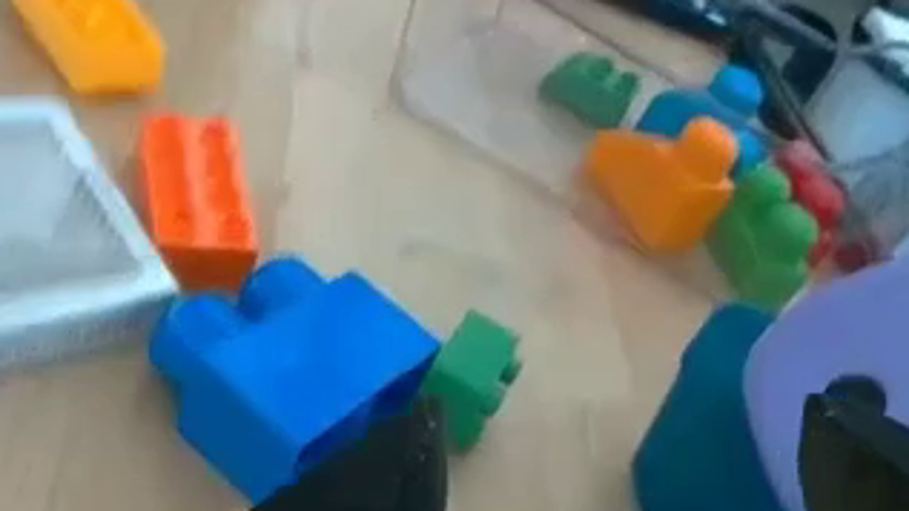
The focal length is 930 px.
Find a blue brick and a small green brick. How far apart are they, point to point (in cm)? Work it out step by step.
Blue brick: at (293, 371), depth ~ 24.9 cm
Small green brick: at (474, 360), depth ~ 28.3 cm
Offset in the image plane ~ 4.7 cm
Depth offset = 28.3 - 24.9 = 3.4 cm
Straight-line distance = sqrt(offset in the image plane**2 + depth offset**2) = sqrt(4.7**2 + 3.4**2) = 5.8 cm
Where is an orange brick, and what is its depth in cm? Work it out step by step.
Location: (199, 199)
Edges: (140, 213), (247, 192)
Span in the image = sqrt((247 - 140)**2 + (213 - 192)**2) = 109 px
Real span ~ 3.4 cm
Distance from the camera = focal length * real span / span in the image = 930 * 3.4 / 109 = 29.0 cm
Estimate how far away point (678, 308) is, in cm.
41.0
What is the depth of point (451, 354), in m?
0.280
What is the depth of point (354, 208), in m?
0.362
